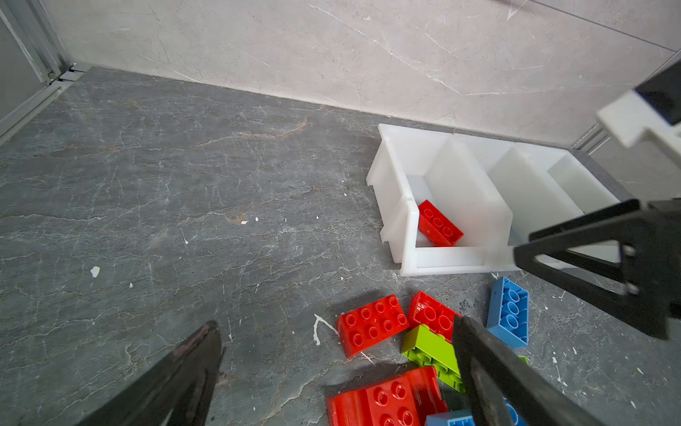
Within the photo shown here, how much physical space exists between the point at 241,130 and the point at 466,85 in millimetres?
466

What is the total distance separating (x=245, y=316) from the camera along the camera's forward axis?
0.218 metres

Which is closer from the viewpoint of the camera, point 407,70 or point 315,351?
point 315,351

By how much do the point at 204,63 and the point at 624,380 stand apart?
2.367 feet

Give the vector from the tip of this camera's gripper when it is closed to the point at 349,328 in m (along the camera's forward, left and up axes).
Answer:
(0.121, -0.009, -0.055)

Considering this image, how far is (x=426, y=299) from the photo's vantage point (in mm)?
248

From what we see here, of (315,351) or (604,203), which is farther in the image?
(604,203)

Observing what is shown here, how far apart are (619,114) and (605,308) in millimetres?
120

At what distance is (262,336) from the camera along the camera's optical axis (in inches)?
8.35

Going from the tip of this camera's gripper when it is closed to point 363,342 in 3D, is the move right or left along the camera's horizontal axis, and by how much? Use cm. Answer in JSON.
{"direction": "right", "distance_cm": 2.1}

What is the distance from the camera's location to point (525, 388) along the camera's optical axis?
6.1cm

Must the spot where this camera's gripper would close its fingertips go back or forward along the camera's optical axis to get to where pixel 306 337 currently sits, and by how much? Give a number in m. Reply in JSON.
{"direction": "forward", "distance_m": 0.125}

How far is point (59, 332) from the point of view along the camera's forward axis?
18.3cm

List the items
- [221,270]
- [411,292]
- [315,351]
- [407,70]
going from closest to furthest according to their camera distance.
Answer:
1. [315,351]
2. [221,270]
3. [411,292]
4. [407,70]

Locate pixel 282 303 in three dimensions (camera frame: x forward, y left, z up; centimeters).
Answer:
(23.2, 5.6, -9.2)

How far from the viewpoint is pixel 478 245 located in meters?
0.290

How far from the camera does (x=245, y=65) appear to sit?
0.438m

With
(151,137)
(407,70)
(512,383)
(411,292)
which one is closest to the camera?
(512,383)

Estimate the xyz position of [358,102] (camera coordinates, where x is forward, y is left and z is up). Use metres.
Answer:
(0.513, -0.038, 0.201)

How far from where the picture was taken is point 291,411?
187mm

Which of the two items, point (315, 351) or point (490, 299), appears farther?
point (490, 299)

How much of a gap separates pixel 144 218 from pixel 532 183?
499 millimetres

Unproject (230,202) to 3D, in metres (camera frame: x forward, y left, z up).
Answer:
(0.288, 0.133, 0.000)

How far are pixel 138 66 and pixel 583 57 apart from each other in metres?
0.871

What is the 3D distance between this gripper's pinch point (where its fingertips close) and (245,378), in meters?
0.148

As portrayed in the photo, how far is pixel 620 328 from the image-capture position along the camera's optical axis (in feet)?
1.022

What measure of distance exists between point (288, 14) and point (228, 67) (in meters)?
0.140
